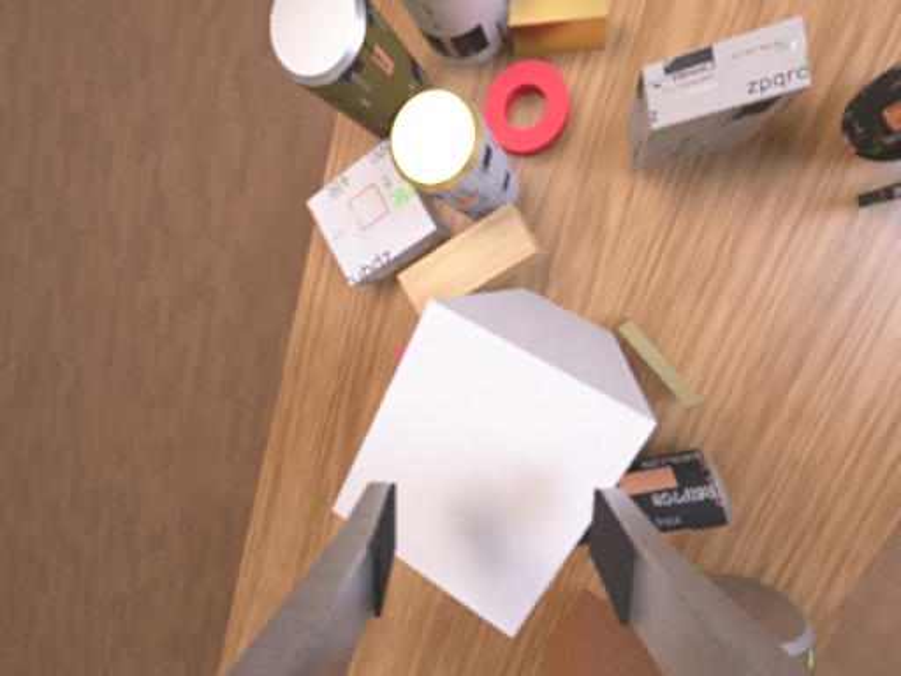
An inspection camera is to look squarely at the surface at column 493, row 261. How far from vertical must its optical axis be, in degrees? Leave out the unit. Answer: 1
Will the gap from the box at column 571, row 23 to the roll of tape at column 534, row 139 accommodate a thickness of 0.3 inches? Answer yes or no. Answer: Yes.
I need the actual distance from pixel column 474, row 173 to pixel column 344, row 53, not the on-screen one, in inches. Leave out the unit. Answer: 4.2
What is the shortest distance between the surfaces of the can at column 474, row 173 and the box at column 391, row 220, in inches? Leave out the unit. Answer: 0.7
